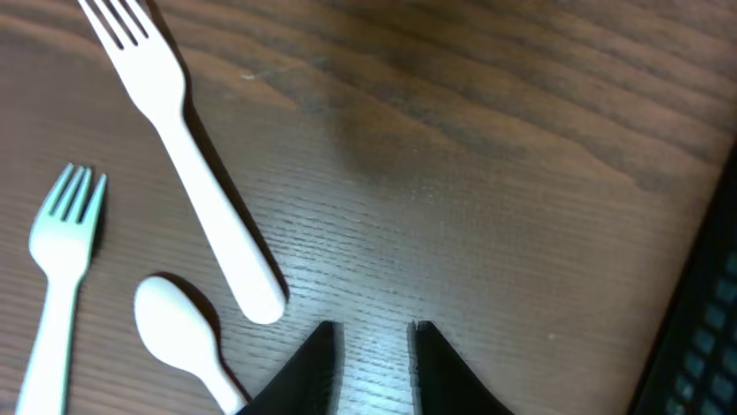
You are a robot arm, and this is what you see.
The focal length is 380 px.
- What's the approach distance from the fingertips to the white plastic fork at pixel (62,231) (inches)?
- 3.1in
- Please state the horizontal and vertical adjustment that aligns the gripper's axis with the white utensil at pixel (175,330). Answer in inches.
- 3.9in left and 2.6in down
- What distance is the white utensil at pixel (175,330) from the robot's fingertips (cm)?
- 13.8cm
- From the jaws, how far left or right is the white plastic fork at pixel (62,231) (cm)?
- 14.4cm left
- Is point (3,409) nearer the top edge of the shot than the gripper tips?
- no
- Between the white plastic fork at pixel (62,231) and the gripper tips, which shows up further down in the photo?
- the gripper tips
